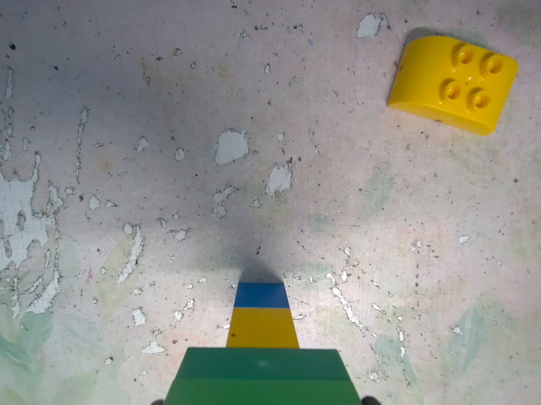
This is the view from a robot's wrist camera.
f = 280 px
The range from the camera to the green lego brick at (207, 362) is 8.6 cm.
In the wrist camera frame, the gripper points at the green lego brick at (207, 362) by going up.
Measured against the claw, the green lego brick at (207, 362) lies left.
